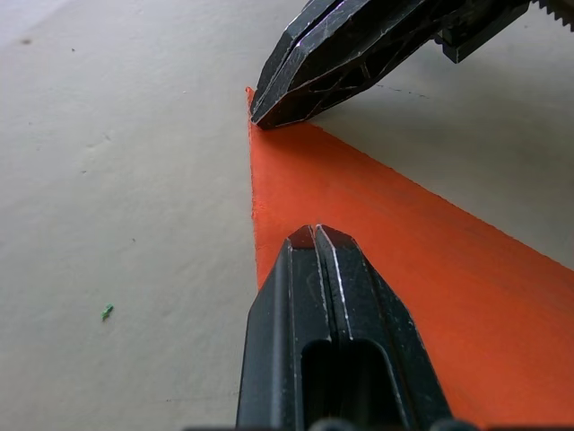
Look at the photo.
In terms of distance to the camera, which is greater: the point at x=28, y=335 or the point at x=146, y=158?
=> The point at x=146, y=158
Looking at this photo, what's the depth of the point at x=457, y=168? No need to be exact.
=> 12 cm
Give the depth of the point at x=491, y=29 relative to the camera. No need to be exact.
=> 11 cm
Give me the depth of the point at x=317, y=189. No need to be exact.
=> 11 cm
